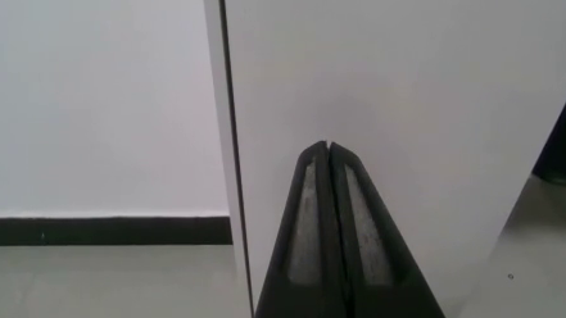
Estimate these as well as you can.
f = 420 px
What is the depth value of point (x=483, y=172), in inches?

Around 14.0 inches.

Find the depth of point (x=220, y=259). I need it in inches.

I'd estimate 32.2 inches.

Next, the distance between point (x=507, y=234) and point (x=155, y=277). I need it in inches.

About 24.5 inches, straight-line.

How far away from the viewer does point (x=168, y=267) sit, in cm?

Estimated at 80.7 centimetres.

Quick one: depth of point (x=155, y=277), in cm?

79.1 centimetres from the camera.

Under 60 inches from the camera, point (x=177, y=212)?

yes

